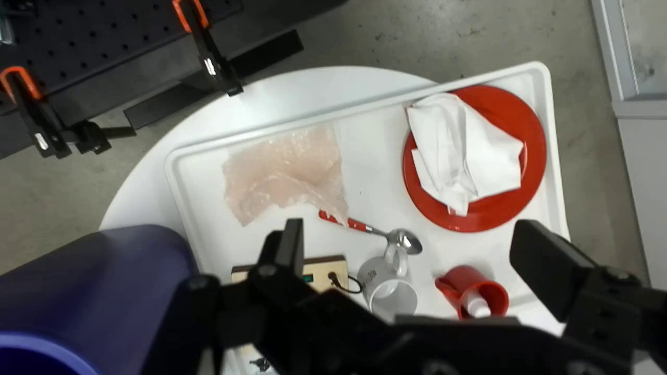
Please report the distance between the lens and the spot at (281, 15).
Roughly 460 millimetres.
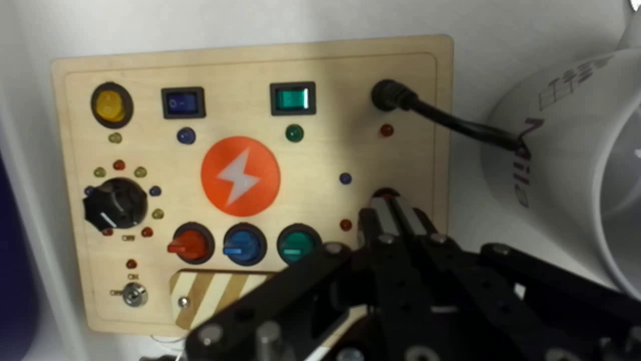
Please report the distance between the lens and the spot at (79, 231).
Roughly 199 millimetres.
